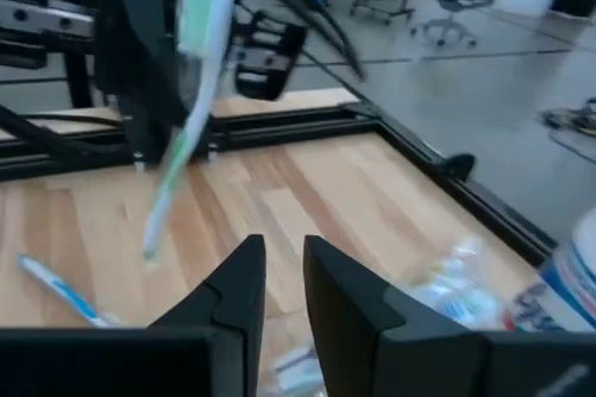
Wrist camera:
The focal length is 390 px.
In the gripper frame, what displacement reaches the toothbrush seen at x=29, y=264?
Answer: 23.0 centimeters left, then 15.5 centimeters down, then 23.8 centimeters forward
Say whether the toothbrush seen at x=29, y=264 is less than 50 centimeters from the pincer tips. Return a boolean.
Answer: true
